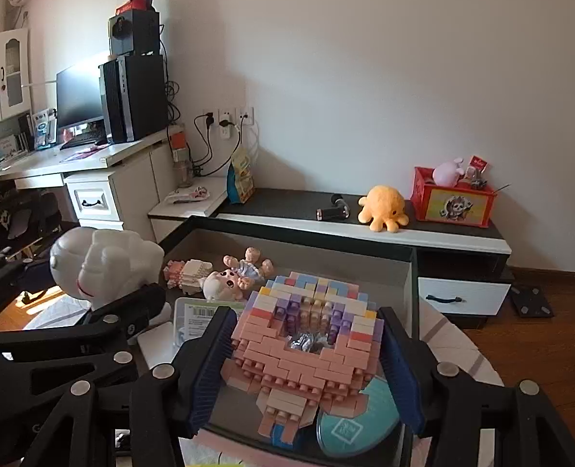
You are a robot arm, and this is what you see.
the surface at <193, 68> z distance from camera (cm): 120.6
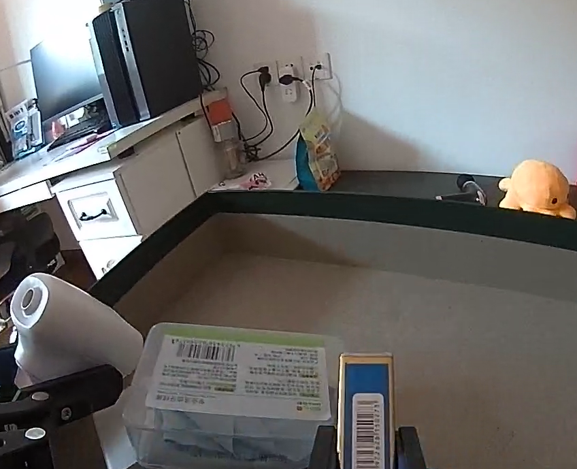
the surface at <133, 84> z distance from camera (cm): 110.6
